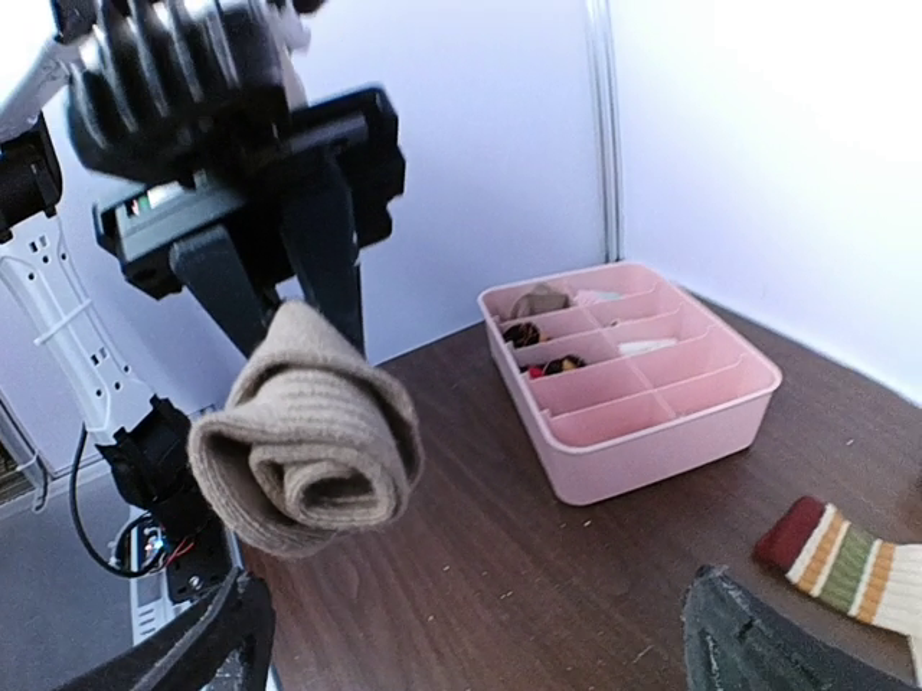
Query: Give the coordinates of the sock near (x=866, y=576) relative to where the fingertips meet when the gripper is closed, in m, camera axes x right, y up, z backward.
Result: (0.323, -0.136, -0.180)
